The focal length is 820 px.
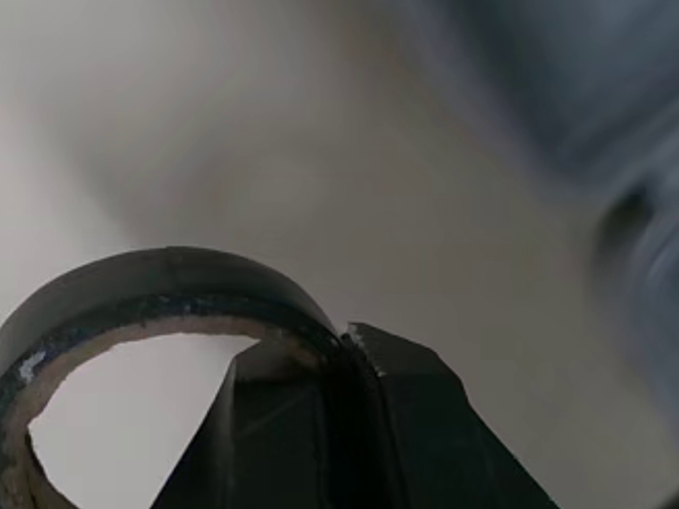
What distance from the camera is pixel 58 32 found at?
0.148 meters

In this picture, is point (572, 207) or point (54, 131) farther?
point (572, 207)

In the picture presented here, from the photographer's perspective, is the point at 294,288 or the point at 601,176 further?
the point at 601,176

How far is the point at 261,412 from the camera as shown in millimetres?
75

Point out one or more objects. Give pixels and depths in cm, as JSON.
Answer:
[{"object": "black tape roll", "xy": [32, 377], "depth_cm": 7.1}]

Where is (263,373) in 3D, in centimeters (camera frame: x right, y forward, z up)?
(-0.8, 8.1, -1.2)

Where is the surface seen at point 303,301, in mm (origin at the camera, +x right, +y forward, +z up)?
(-4, 83, -5)

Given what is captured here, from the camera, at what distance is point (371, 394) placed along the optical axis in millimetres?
78

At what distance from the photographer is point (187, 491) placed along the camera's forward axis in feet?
0.223

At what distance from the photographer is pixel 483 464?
0.229 ft

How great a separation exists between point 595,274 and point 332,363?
0.354ft

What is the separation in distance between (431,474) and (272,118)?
0.104 m

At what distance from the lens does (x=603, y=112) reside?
17.0 centimetres

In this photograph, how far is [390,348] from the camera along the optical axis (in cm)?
8.7

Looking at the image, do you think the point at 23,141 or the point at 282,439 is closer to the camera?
the point at 282,439

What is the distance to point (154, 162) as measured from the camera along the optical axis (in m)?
0.154

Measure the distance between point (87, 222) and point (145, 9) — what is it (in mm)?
42

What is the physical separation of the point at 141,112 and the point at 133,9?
19 millimetres
